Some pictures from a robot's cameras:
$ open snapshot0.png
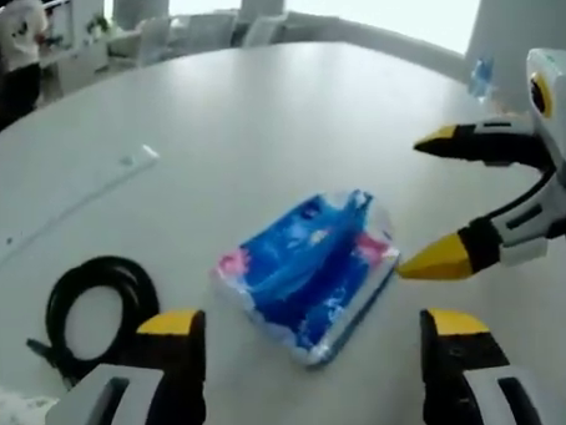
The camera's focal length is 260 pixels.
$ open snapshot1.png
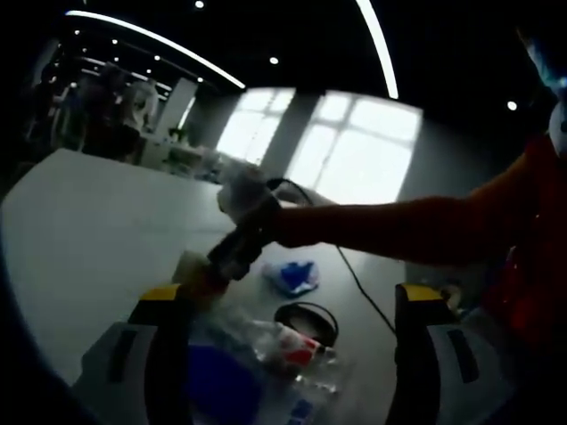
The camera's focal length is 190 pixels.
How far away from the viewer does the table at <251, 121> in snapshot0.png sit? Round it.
About 40 cm.
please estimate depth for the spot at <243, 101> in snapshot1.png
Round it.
About 399 cm.
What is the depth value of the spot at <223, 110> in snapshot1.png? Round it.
It's about 438 cm away.
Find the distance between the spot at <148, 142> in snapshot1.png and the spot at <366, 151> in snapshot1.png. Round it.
Looks like 325 cm.
